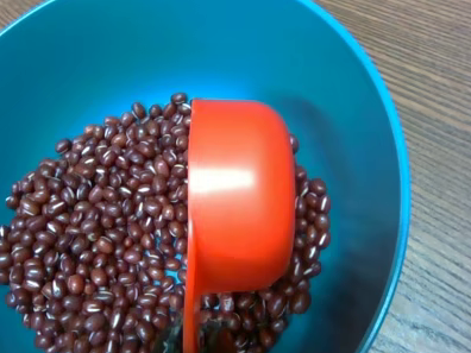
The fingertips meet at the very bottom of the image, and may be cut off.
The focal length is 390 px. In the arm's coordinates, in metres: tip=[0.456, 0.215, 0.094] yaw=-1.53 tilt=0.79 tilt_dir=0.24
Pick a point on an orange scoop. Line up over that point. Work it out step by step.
Orange scoop: at (239, 145)
Going straight down, the gripper lands at: (246, 342)
Gap right in the image ~ 0.011 m
Gap up in the image ~ 0.050 m
Image right, in the arm's axes = (cos(yaw), sin(yaw)) = (cos(-1.53), sin(-1.53)) = (0.041, -0.999)
Image up, in the arm's axes = (-sin(yaw), cos(yaw)) = (0.999, 0.041)
Move = gap right * image right + gap up * image up = 0.011 * (0.041, -0.999) + 0.050 * (0.999, 0.041) = (0.050, -0.009) m
Target = tip + move = (0.456, 0.215) + (0.050, -0.009) = (0.506, 0.206) m
Length of the move = sqrt(0.050**2 + (-0.009)**2) = 0.051 m
Already lined up (within 0.02 m)? 0.051 >= 0.02, so no
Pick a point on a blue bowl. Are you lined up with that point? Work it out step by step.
Blue bowl: at (107, 49)
Going straight down, the gripper lands at: (246, 342)
Gap right in the image ~ -0.048 m
Gap up in the image ~ 0.119 m
Image right, in the arm's axes = (cos(yaw), sin(yaw)) = (cos(-1.53), sin(-1.53)) = (0.041, -0.999)
Image up, in the arm's axes = (-sin(yaw), cos(yaw)) = (0.999, 0.041)
Move = gap right * image right + gap up * image up = -0.048 * (0.041, -0.999) + 0.119 * (0.999, 0.041) = (0.117, 0.053) m
Target = tip + move = (0.456, 0.215) + (0.117, 0.053) = (0.573, 0.268) m
Length of the move = sqrt(0.117**2 + 0.053**2) = 0.128 m
Lined up (within 0.02 m)? 0.128 >= 0.02, so no
